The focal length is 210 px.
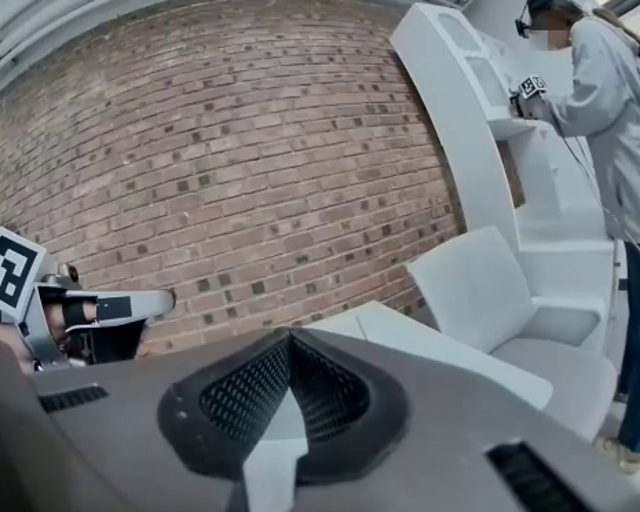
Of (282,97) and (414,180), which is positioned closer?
(282,97)

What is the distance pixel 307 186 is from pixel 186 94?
629 mm

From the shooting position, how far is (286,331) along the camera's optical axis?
0.341 ft

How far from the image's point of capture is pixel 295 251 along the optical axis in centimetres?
73.6

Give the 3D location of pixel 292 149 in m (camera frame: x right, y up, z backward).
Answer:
(-0.095, 0.399, -0.712)

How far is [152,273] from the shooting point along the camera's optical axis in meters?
0.588

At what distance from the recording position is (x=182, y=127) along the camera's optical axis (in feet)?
1.901

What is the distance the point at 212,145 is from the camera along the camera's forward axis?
2.039ft

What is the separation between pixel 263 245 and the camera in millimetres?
701

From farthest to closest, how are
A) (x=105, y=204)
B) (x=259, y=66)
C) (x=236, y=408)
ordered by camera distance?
(x=259, y=66)
(x=105, y=204)
(x=236, y=408)

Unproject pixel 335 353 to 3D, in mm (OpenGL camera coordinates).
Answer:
(7, -40, -85)

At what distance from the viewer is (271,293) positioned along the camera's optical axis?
720 millimetres

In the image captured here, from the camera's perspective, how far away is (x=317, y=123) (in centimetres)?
73.6

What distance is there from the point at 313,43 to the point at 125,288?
4.461 ft

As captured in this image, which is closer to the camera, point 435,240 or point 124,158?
point 124,158

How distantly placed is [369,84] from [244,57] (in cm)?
59.8

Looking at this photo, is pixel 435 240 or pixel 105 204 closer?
pixel 105 204

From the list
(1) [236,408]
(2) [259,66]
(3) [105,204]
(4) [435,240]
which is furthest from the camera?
(4) [435,240]

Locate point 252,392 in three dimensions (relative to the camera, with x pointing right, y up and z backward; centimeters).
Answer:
(-2.6, -5.8, -7.8)

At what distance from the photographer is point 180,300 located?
625 mm

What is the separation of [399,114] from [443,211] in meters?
0.508

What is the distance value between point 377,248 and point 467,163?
0.552m

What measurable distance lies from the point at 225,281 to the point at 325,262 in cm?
36.6
